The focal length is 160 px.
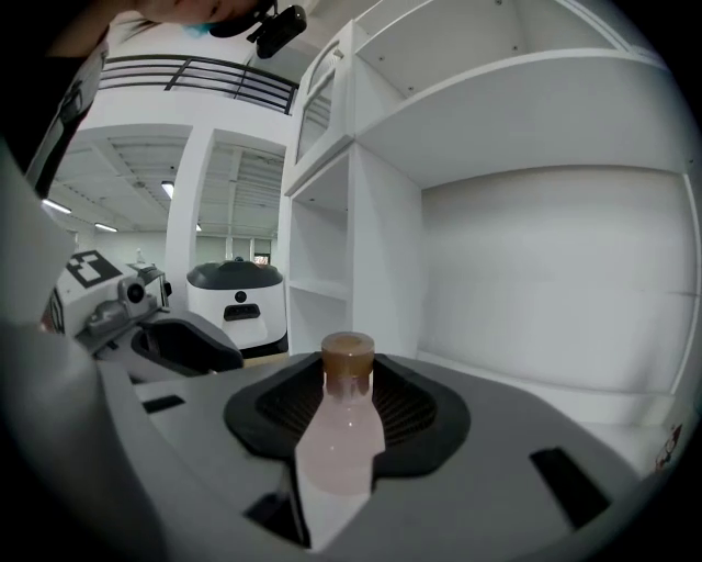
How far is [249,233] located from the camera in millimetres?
4397

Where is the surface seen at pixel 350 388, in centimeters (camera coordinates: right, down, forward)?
(0.0, 6.5, 8.7)

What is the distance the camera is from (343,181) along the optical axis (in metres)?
0.34

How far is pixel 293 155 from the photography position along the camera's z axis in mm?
401

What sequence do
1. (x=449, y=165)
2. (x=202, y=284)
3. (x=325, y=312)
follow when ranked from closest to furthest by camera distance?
(x=449, y=165)
(x=325, y=312)
(x=202, y=284)

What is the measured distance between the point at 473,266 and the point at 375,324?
10.20 inches

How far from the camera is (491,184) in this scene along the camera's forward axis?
27.0 cm

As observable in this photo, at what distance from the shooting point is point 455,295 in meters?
0.36

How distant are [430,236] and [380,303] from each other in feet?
0.80

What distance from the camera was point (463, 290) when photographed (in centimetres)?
34.2

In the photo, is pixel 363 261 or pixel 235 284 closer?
pixel 363 261

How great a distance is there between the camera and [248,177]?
216.8 cm

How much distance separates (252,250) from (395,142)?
18.138ft

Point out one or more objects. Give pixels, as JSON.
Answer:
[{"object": "small container", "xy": [341, 430]}]

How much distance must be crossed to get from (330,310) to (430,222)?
0.39 metres

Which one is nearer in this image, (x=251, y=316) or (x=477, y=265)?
(x=477, y=265)

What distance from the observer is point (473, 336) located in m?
0.32

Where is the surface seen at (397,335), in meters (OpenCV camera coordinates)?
(0.098, 0.122, 0.332)
